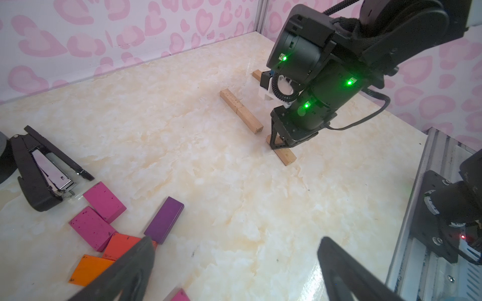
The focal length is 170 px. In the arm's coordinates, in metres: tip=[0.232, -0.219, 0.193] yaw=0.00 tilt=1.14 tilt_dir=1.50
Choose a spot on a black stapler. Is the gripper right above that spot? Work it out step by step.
Black stapler: pixel (44, 166)
Where the gripper would land: (216, 272)
Offset right in the image ≈ -0.283 m
Offset up in the image ≈ 0.125 m
Image right, in the arm's axes = (cos(yaw), sin(yaw)) = (cos(0.00), sin(0.00)) = (1.000, 0.000)
Image up, in the arm's axes = (-sin(yaw), cos(yaw)) = (0.000, 1.000)
Move = offset right · image right + offset up · image up = -0.283 · (1.000, 0.000) + 0.125 · (0.000, 1.000) = (-0.283, 0.125) m
Target = tip + move = (0.232, -0.219) + (-0.283, 0.125) = (-0.051, -0.094) m
Distance to move = √((-0.283)² + 0.125²) = 0.309 m
Lined up (within 0.02 m)? 0.309 ≥ 0.02, so no
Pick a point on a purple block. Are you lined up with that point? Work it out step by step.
Purple block: pixel (164, 220)
Where the gripper would land: (216, 272)
Offset right in the image ≈ -0.084 m
Offset up in the image ≈ 0.061 m
Image right, in the arm's axes = (cos(yaw), sin(yaw)) = (cos(0.00), sin(0.00)) = (1.000, 0.000)
Image up, in the arm's axes = (-sin(yaw), cos(yaw)) = (0.000, 1.000)
Move = offset right · image right + offset up · image up = -0.084 · (1.000, 0.000) + 0.061 · (0.000, 1.000) = (-0.084, 0.061) m
Target = tip + move = (0.232, -0.219) + (-0.084, 0.061) = (0.148, -0.158) m
Distance to move = √((-0.084)² + 0.061²) = 0.104 m
Lined up (within 0.02 m)? 0.104 ≥ 0.02, so no
